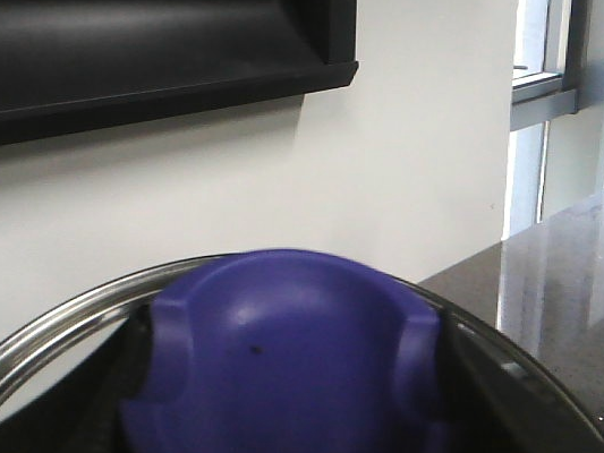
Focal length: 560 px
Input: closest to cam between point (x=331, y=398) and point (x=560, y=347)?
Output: point (x=331, y=398)
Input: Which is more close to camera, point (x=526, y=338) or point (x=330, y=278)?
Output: point (x=330, y=278)
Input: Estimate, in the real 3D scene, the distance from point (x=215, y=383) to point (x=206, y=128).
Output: 16.8 inches
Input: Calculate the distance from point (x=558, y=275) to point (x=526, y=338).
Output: 6.2 inches
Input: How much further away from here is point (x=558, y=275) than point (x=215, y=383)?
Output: 26.3 inches
